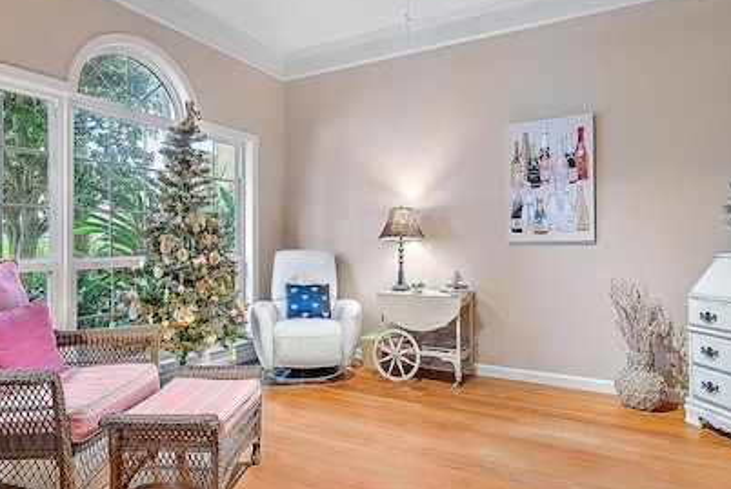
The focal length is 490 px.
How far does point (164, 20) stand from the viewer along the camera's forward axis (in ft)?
11.4

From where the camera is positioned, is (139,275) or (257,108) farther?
(257,108)

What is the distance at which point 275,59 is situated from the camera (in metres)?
4.50

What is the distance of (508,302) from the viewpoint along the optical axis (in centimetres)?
371

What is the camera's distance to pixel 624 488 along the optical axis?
212 cm

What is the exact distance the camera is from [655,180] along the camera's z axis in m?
3.22

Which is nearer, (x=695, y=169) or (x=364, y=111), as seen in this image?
(x=695, y=169)

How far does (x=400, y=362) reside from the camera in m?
3.78

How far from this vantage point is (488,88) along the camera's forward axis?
12.4 ft

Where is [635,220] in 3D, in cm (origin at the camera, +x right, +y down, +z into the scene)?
(180, -16, 328)

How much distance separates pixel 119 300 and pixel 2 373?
164cm

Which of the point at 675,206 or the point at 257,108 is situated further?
the point at 257,108

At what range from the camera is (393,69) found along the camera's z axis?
13.6 ft

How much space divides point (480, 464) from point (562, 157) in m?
2.18

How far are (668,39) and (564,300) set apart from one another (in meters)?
1.83

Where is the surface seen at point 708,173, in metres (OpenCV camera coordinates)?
(2.14, -0.44, 3.07)

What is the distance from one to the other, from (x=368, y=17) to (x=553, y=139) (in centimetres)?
170

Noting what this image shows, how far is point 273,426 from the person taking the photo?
2839 mm

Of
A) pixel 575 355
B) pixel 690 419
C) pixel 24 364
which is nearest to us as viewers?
pixel 24 364

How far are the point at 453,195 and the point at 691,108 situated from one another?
165cm

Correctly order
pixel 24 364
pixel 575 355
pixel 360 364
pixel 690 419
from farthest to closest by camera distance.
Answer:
pixel 360 364
pixel 575 355
pixel 690 419
pixel 24 364

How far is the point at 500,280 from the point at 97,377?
108 inches

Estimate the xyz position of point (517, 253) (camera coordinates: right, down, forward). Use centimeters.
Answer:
(113, 7, 367)
